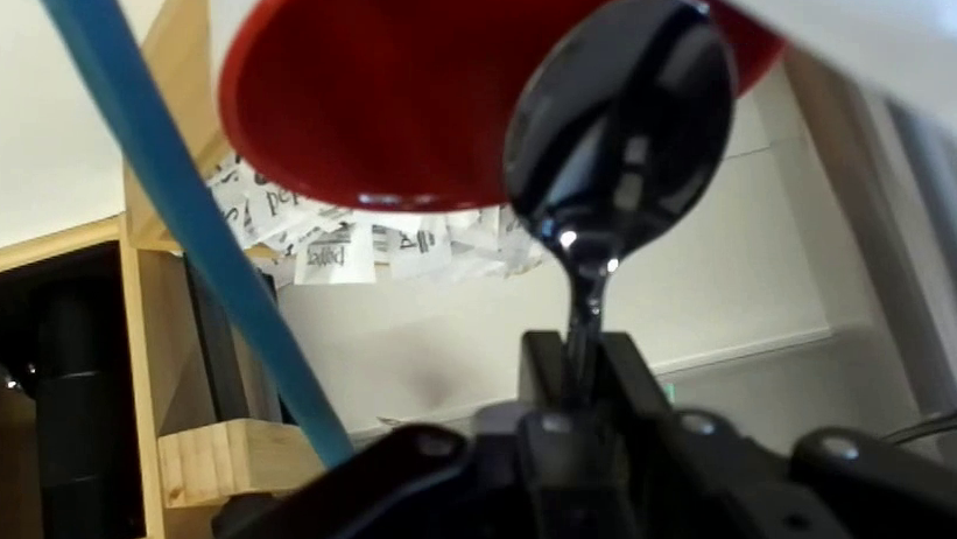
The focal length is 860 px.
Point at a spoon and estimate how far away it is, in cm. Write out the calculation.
Position in the image: (616, 139)
Endpoints: (507, 133), (674, 224)
Apparent size = sqrt((674 - 507)**2 + (224 - 133)**2) = 190 px
Actual size ~ 3.1 cm
Depth = focal length * actual size / apparent size = 860 * 3.1 / 190 = 14.0 cm
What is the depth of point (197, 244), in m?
0.134
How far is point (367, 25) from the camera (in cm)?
15.9
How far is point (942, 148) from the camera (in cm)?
22.5
